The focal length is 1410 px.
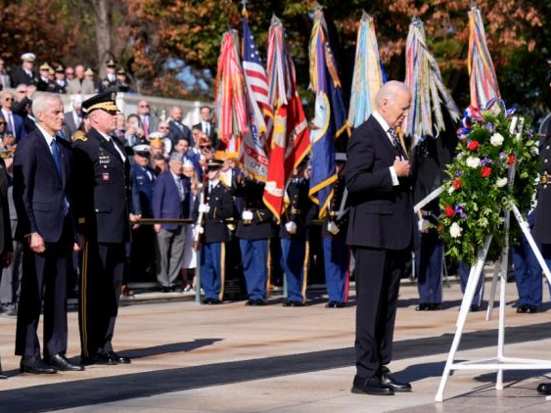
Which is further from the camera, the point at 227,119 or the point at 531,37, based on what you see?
the point at 531,37

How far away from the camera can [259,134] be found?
66.5 ft

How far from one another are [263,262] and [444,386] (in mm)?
10254

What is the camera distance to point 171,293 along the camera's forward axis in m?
21.2

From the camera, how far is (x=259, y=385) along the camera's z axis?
33.0 ft

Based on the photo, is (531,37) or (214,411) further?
(531,37)

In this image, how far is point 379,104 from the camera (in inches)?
382

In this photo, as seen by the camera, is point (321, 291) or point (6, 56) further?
point (6, 56)

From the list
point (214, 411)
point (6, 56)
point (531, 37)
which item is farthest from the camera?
point (6, 56)

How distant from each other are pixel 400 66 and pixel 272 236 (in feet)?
58.3

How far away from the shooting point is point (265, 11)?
3700 cm

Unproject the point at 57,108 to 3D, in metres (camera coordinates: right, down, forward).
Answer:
(-1.75, -0.79, 11.28)

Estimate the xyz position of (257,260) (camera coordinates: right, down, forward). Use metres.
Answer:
(-0.25, 0.76, 19.64)

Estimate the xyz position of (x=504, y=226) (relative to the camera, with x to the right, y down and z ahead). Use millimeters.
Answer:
(1581, 139, 9725)

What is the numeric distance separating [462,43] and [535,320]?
22.4 meters

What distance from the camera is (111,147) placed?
11938 millimetres

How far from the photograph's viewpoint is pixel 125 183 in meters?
12.1

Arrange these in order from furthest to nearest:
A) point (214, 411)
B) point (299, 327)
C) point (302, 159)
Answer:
point (302, 159), point (299, 327), point (214, 411)

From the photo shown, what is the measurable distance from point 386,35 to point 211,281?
731 inches

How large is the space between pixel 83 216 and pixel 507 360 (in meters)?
3.90

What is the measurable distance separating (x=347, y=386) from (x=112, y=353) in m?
2.59

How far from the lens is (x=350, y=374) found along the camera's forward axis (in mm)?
10693

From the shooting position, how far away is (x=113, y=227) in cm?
1185
